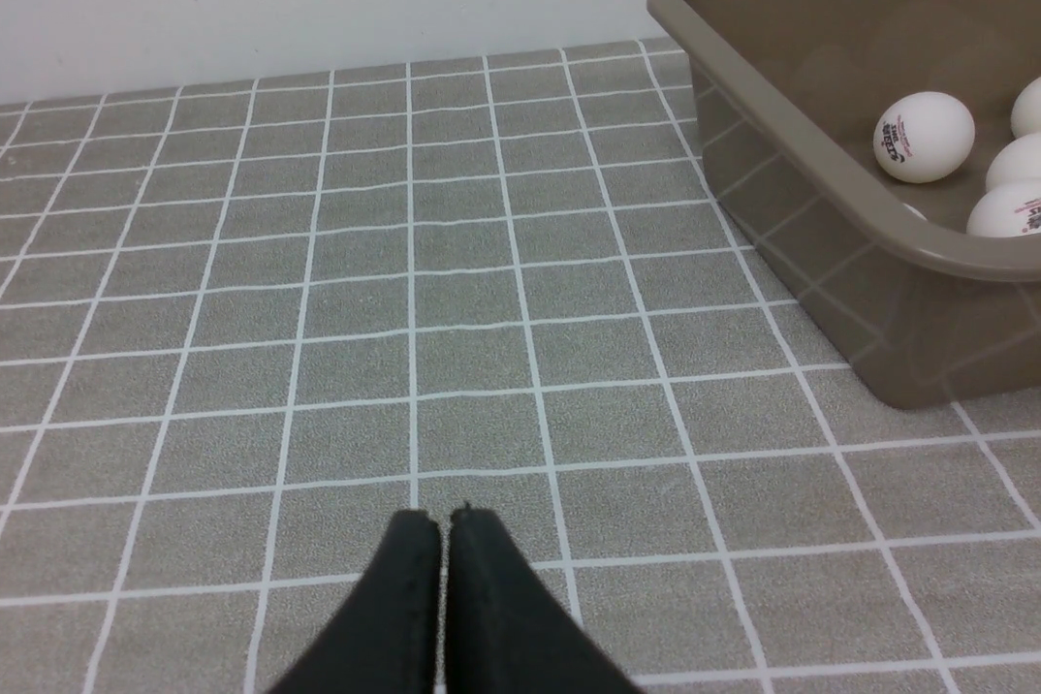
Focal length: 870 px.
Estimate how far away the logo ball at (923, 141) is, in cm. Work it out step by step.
True size ≈ 3.9 cm
Endpoints: (923, 91), (923, 182)
Apparent size = 182 - 91 = 91 px
Distance from the camera = focal length * true size / apparent size = 870 * 3.9 / 91 = 37.3 cm
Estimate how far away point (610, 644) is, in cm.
24.7
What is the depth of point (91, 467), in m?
0.314
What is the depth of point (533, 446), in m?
0.306
